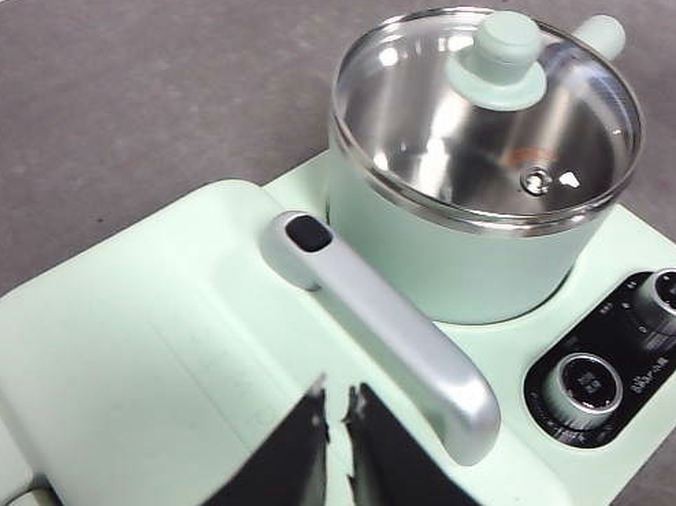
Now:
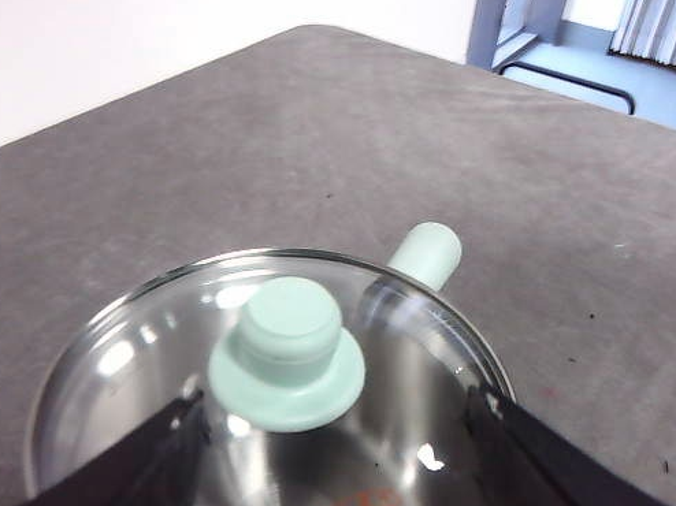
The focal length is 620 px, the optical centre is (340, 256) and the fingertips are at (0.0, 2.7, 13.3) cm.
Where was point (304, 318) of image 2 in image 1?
[520, 35]
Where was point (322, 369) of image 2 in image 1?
[519, 78]
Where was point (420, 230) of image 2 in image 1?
[596, 20]
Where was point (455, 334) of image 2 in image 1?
[612, 92]
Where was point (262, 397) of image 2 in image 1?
[476, 86]
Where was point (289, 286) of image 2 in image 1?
[510, 18]
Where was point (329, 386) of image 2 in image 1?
[521, 88]
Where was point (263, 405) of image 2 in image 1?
[477, 90]
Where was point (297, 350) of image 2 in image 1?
[512, 54]
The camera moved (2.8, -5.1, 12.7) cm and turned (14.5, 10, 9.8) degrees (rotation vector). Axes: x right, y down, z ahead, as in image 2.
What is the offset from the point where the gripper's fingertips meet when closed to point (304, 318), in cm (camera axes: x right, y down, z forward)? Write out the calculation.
Match in image 1: (520, 35)
Lens distortion: small
With the camera's turn undone = (520, 35) rotated by (-14.5, -10, -9.8) degrees = (377, 188)
Shift in y = 188 - 318 = -130 px
Pixels from centre = 188 - 256 = -68 px
Depth = (focal length · move down - pixels from centre · move ahead) / shift = (620 · (-5.1) - (-68) · 12.7) / (-130) = (-3162 - (-863.6)) / (-130) = -2298.4 / (-130) = 17.7 cm
Right of the camera = (x - centre x) · depth / focal length = (304 - 340) · 17.7 / 620 = -1.0 cm
Down from the camera = (y - centre y) · depth / focal length = (318 - 256) · 17.7 / 620 = 1.8 cm
Offset = (right, down, depth) - fingertips = (-1.0, 1.8, 17.7) - (0.0, 2.7, 13.3) = (-1.0, -0.9, 4.4) cm
If I closed now, would that point be between the fingertips? no
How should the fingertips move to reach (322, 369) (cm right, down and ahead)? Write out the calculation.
Match in image 1: (519, 78)
Lens distortion: small
With the camera's turn undone = (519, 78) rotated by (-14.5, -10, -9.8) degrees = (384, 225)
Shift in y = 225 - 369 = -144 px
Pixels from centre = 225 - 256 = -31 px
Depth = (focal length · move down - pixels from centre · move ahead) / shift = (620 · (-5.1) - (-31) · 12.7) / (-144) = (-3162 - (-393.7)) / (-144) = -2768.3 / (-144) = 19.2 cm
Right of the camera = (x - centre x) · depth / focal length = (322 - 340) · 19.2 / 620 = -0.6 cm
Down from the camera = (y - centre y) · depth / focal length = (369 - 256) · 19.2 / 620 = 3.5 cm
Offset = (right, down, depth) - fingertips = (-0.6, 3.5, 19.2) - (0.0, 2.7, 13.3) = (-0.6, 0.8, 5.9) cm
If I closed now, would that point be between the fingertips? no
